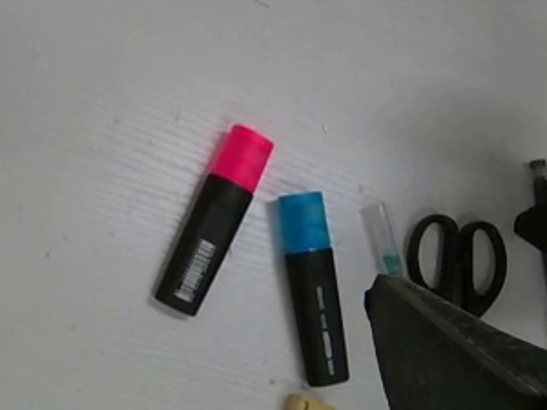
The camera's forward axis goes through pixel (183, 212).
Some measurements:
Q: camera frame is x right, y down, z forward. where is the black-handled scissors, in centimeters?
A: 15.7, 2.0, 41.6
